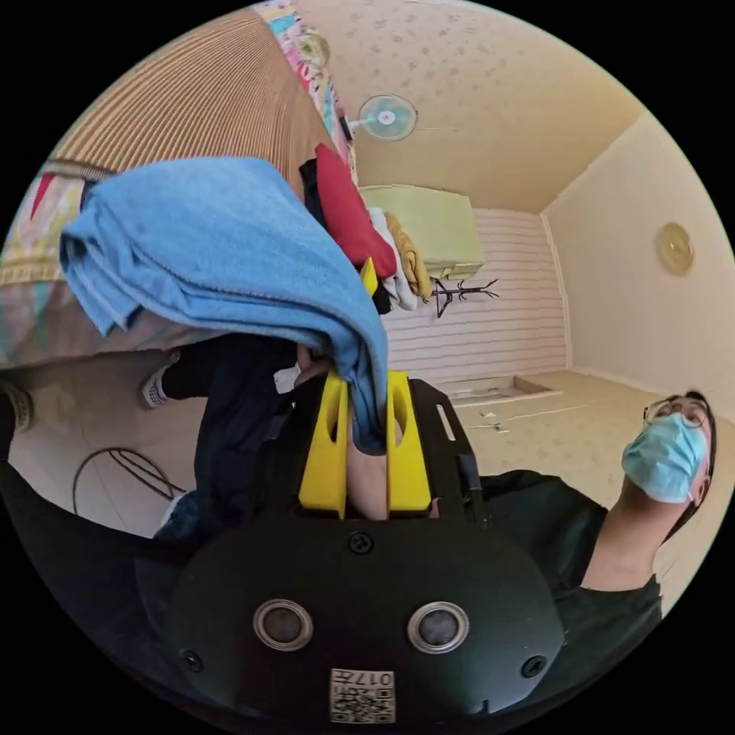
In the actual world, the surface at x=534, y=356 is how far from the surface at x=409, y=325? The distance is about 1.546 meters.
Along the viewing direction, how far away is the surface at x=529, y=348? Estimated at 2.116 meters.
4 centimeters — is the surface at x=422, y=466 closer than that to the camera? no
